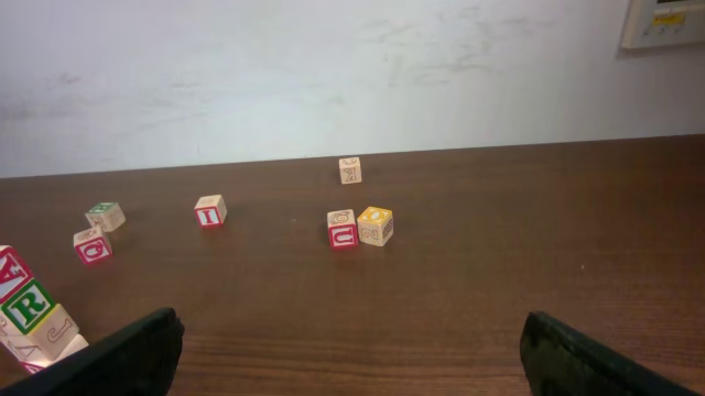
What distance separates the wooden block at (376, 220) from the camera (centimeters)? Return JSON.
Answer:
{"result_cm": 39.1}
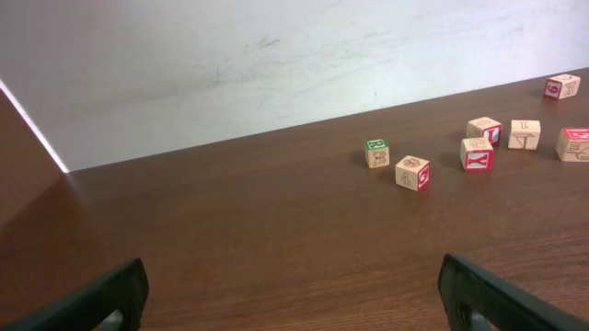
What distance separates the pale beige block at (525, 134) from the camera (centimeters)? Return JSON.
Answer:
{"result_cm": 38.6}
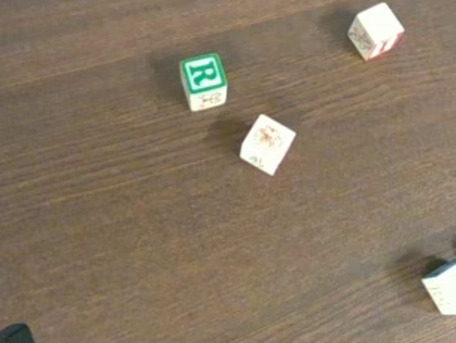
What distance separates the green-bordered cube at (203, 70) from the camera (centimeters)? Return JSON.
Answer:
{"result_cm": 36.8}
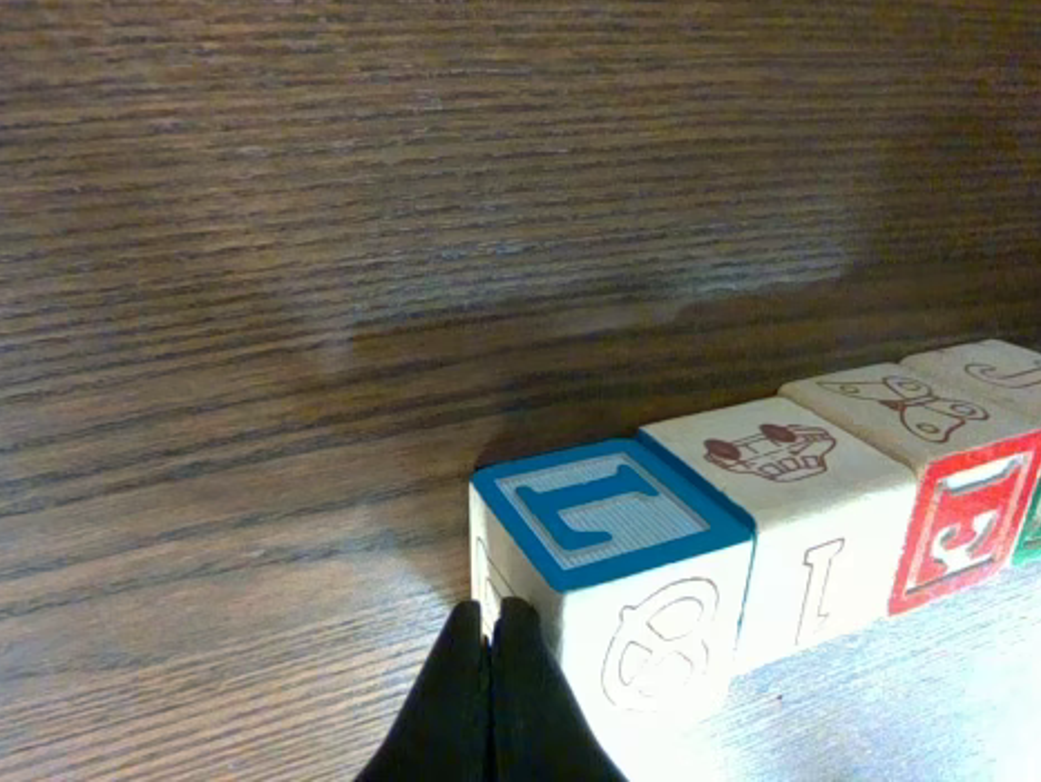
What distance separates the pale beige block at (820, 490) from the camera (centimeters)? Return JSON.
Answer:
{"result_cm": 10.3}
